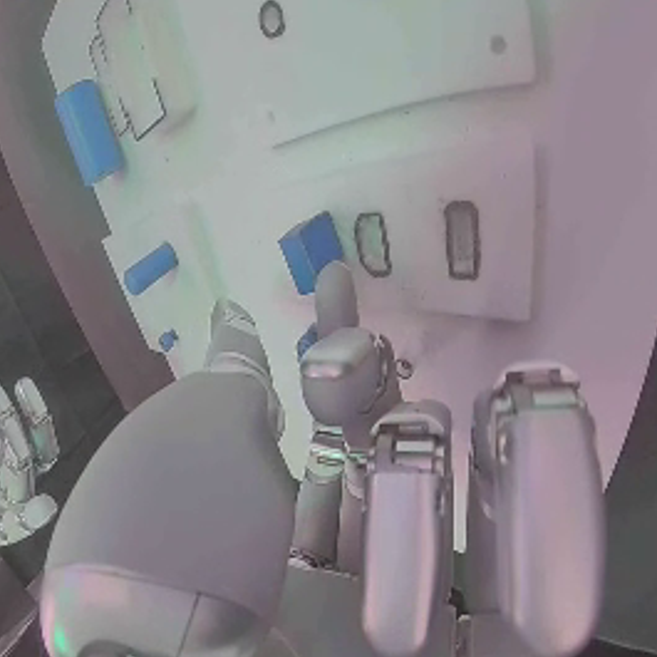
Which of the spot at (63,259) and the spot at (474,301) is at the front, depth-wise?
The spot at (474,301)
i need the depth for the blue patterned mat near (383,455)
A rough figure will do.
No blue patterned mat visible
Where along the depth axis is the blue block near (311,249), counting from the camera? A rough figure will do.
13 cm
